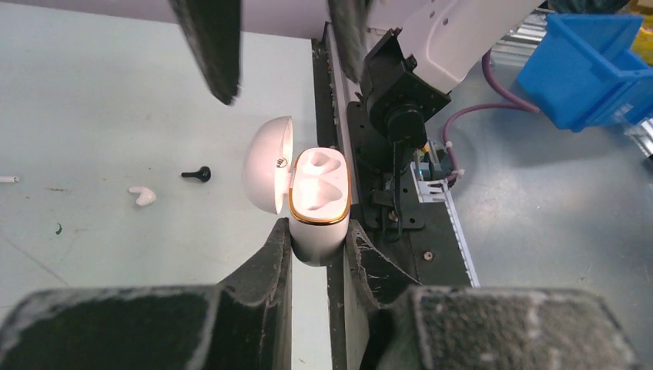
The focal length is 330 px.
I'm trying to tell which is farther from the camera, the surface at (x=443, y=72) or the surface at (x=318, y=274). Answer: The surface at (x=318, y=274).
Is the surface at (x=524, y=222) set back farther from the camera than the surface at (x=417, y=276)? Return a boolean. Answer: True
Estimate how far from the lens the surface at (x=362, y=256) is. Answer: 3.9 in.
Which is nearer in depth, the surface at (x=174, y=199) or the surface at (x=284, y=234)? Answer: The surface at (x=284, y=234).
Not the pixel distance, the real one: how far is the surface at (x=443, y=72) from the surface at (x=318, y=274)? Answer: 8.5 in.
